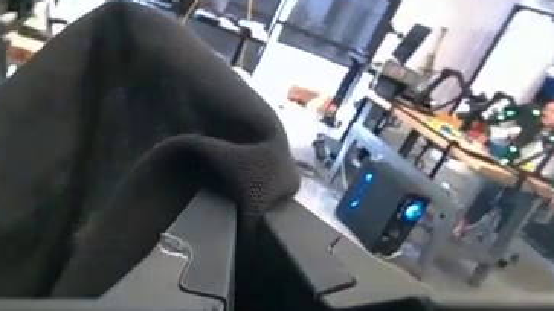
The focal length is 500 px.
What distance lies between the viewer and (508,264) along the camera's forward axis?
425.5cm

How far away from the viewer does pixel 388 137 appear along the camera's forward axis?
3996 mm

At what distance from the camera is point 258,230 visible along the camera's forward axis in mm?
88

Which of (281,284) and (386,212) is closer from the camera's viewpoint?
(281,284)

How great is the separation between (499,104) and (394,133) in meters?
0.756

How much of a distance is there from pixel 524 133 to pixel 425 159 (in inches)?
25.65

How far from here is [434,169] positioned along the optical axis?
3623 millimetres

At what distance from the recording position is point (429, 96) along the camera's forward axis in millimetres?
4221

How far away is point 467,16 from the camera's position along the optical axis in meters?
5.389

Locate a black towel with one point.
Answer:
(64,162)

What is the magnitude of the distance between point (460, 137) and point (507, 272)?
123.1 centimetres

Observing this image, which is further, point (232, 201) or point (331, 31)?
point (331, 31)

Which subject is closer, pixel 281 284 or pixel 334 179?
pixel 281 284

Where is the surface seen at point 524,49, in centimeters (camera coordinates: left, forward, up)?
(-233.6, 507.8, 103.2)

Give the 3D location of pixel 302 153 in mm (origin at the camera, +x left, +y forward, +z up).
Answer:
(-208, 4450, 29)

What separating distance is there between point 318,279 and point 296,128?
4.830 metres

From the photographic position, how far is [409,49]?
4532mm

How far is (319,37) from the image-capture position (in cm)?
537.5
